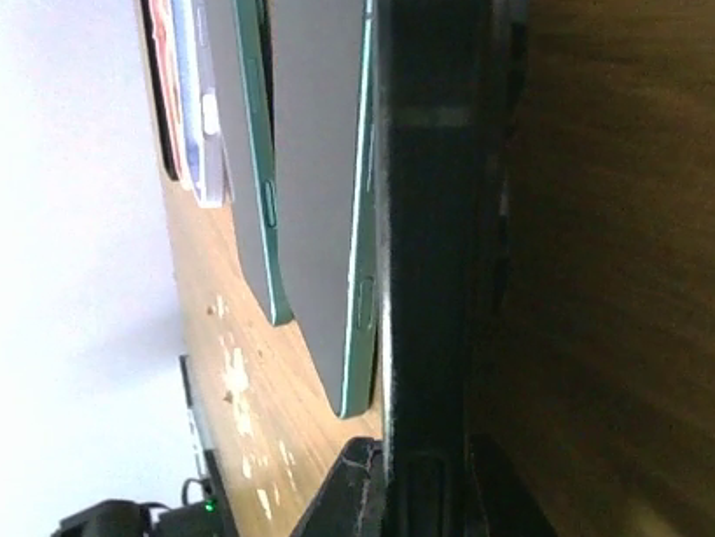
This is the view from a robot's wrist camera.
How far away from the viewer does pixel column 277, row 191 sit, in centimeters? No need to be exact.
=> 22 cm
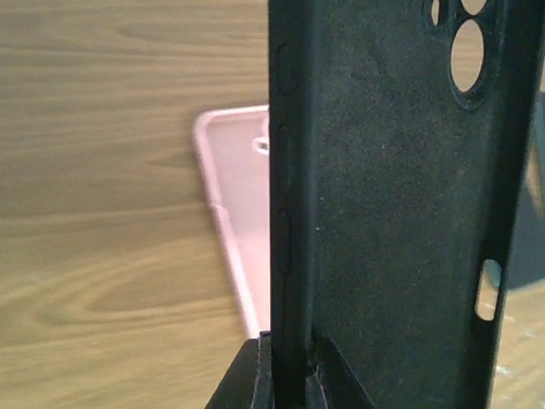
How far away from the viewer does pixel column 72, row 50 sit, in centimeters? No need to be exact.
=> 27 cm
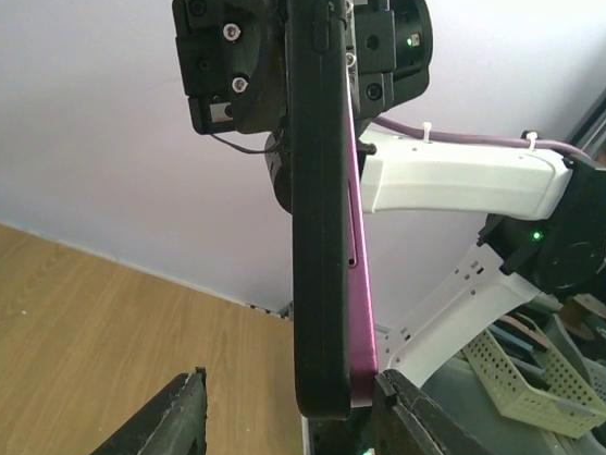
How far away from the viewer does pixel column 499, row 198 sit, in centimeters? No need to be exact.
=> 36 cm
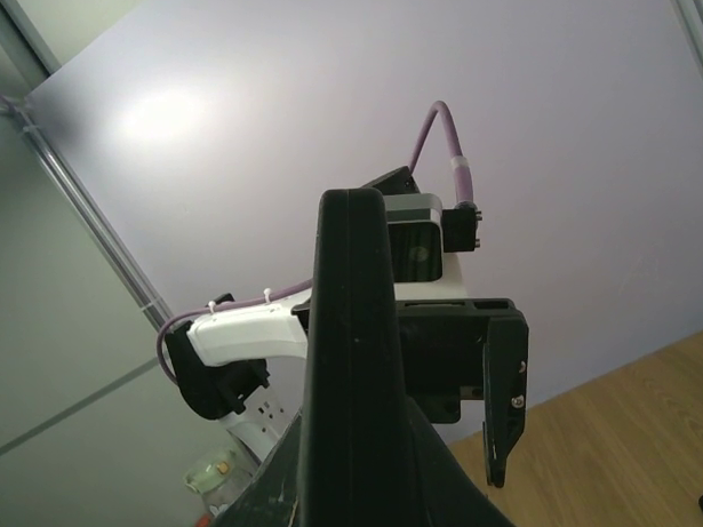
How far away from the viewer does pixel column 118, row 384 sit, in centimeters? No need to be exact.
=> 95 cm
